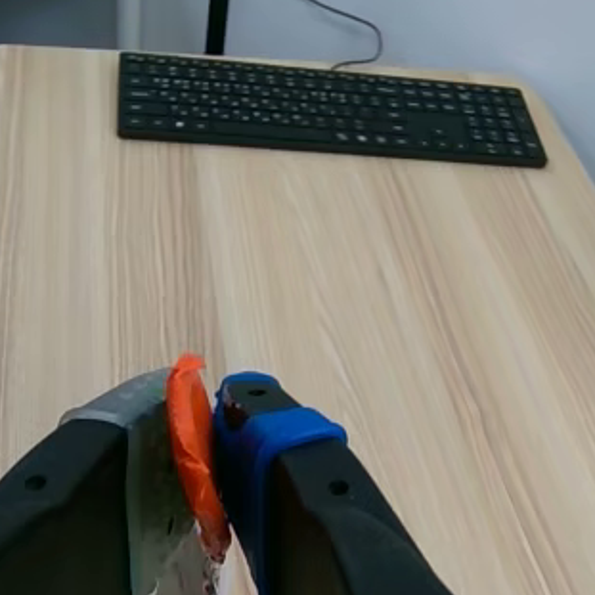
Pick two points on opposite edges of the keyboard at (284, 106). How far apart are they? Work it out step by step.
Real size: about 40.8 cm
Edge pixels: (119, 95), (535, 125)
Apparent size = sqrt((535 - 119)^2 + (125 - 95)^2) = 417 px
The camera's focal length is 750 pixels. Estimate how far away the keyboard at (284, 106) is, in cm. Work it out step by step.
Depth = focal length * real size / apparent size = 750 * 40.8 / 417 = 73.4 cm
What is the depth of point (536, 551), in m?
0.48
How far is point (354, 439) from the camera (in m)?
0.51
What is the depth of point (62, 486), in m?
0.09
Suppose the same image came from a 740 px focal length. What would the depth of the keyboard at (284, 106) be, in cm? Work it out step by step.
Depth = focal length * real size / apparent size = 740 * 40.8 / 417 = 72.4 cm
